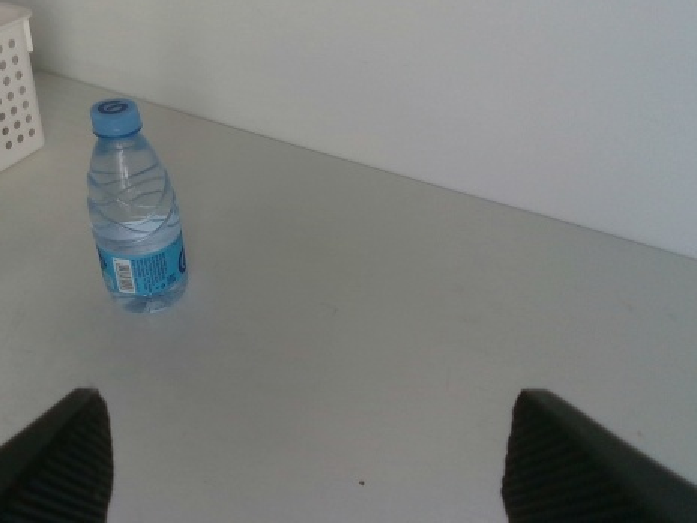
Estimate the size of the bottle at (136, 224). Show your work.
True size: about 16.6 cm
Edge pixels: (111, 99), (153, 310)
Apparent size = sqrt((153 - 111)^2 + (310 - 99)^2) = 215 px
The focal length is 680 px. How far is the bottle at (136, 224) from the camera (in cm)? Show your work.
Distance = focal length * true size / apparent size = 680 * 16.6 / 215 = 52.5 cm
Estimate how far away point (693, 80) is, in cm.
51.3
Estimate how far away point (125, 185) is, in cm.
47.4
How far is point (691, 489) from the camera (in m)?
0.083
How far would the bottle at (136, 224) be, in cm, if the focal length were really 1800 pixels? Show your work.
Distance = focal length * true size / apparent size = 1800 * 16.6 / 215 = 139.0 cm
